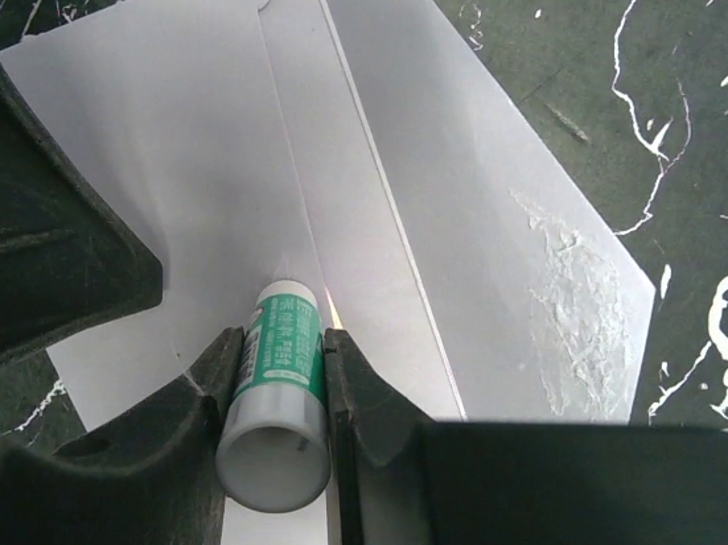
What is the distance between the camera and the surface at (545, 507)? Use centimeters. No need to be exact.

~3 cm

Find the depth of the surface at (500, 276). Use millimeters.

~171 mm

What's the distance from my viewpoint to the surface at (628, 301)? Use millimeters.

~177 mm

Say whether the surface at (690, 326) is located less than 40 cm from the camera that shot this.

yes

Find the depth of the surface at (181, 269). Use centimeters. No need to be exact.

~16 cm

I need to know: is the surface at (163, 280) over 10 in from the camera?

no

